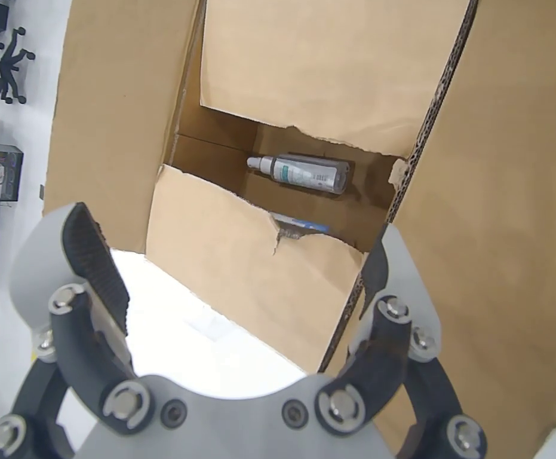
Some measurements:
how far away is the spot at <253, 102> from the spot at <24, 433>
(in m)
About 0.272 meters.
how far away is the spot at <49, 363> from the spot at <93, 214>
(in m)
About 0.288 meters.
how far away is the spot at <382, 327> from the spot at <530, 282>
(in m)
About 0.145 meters.
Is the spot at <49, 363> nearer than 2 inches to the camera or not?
No.
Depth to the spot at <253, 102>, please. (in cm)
About 26.7 centimeters.
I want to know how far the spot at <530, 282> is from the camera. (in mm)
About 174 millimeters.
